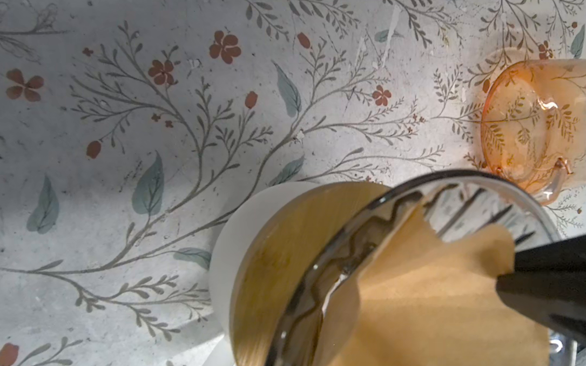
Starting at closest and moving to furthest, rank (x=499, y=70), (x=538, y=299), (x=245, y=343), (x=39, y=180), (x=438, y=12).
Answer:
(x=538, y=299) < (x=245, y=343) < (x=39, y=180) < (x=438, y=12) < (x=499, y=70)

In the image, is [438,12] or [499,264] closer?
[499,264]

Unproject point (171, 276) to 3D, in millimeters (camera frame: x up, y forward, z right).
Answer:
(-50, 218, -66)

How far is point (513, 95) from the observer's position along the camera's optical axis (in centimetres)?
28.8

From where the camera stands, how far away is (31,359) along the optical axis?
0.200 metres

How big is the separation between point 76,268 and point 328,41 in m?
0.186

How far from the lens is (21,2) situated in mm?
198

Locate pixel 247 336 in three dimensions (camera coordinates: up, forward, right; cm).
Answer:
(-5.1, 12.9, -1.5)

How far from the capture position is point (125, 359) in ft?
0.696

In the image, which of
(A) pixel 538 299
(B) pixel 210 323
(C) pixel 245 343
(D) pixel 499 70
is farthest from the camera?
(D) pixel 499 70

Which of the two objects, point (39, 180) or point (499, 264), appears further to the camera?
point (39, 180)

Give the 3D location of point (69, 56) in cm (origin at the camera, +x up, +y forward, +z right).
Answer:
(5.5, 20.3, -10.4)

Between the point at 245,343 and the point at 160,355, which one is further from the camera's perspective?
the point at 160,355

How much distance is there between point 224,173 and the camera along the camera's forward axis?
0.225 meters

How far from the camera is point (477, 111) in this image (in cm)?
28.2

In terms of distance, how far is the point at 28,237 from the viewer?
19.9 cm

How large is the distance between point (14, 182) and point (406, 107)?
0.742ft

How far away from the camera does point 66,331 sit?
204 millimetres

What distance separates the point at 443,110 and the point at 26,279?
27.1 centimetres

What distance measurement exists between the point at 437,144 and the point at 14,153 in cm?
25.1

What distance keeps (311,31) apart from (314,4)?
0.016m

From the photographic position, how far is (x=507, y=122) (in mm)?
287

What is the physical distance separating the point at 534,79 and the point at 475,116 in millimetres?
69
